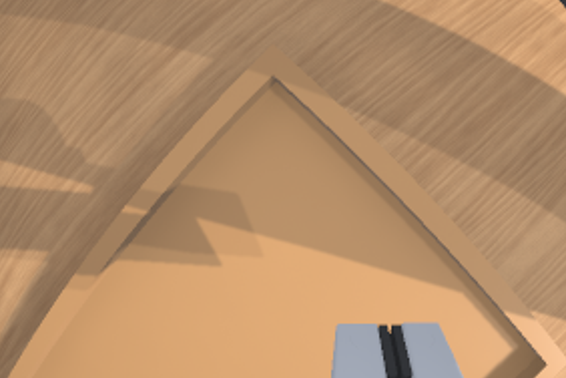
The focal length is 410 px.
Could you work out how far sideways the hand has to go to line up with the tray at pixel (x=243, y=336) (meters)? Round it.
The left/right gap between the gripper fingers and the tray measures 0.04 m left.
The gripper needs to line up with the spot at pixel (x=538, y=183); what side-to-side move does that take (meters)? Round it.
The lateral move that lines the hand up with the spot at pixel (x=538, y=183) is 0.07 m right.
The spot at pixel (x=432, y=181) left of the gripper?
No
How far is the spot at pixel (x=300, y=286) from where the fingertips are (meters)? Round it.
The distance separating the spot at pixel (x=300, y=286) from the fingertips is 0.05 m.
